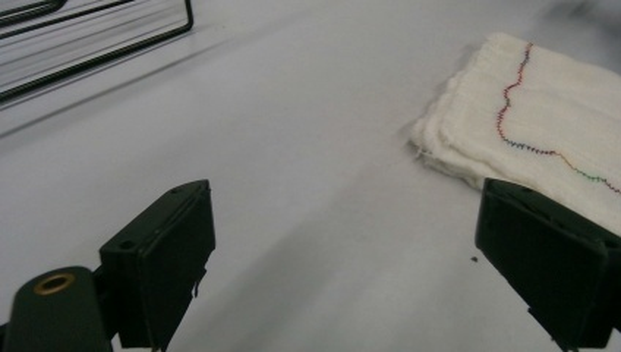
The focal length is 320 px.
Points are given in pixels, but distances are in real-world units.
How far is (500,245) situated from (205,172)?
0.443ft

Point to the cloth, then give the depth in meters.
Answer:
[527, 110], 0.197 meters

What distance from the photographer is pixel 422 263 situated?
0.151 m

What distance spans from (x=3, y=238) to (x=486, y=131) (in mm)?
246

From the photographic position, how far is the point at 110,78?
0.640ft

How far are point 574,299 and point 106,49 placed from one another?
0.262 m

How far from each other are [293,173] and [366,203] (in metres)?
0.042

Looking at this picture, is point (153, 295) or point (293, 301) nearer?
point (153, 295)

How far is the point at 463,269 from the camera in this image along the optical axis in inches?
5.97

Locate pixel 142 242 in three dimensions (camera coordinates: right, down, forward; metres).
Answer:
(-0.033, 0.013, 0.063)

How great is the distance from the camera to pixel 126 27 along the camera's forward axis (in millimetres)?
223

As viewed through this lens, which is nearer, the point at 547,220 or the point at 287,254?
the point at 547,220

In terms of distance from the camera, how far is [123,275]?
0.198 feet

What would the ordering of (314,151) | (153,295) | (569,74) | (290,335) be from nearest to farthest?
(153,295) → (290,335) → (314,151) → (569,74)

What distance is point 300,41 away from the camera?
23.6 cm

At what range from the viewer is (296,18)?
0.828 feet

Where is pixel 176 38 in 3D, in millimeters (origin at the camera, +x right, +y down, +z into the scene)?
(-95, -96, 222)

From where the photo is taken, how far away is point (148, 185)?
158 mm
